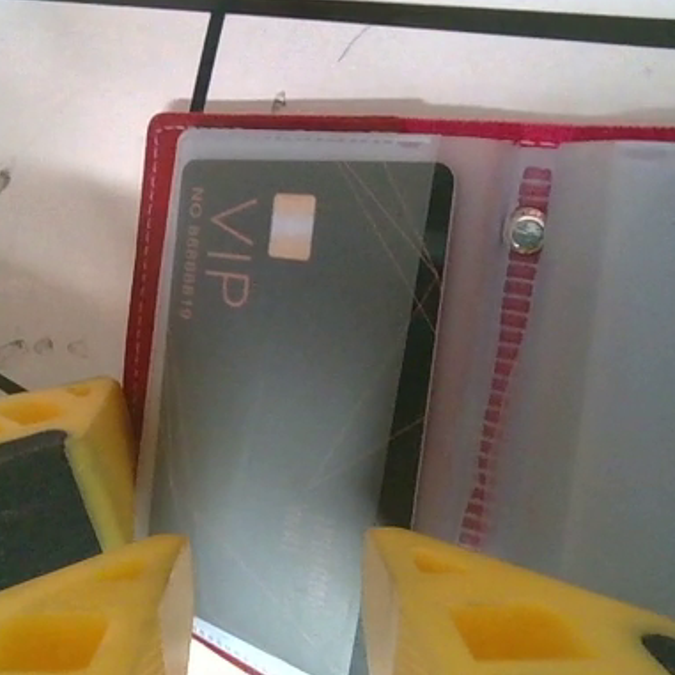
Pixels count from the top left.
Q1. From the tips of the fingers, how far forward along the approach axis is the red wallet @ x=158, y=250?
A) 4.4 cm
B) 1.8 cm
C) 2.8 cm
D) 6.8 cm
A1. D

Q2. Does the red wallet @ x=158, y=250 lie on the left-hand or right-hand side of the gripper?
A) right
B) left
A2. B

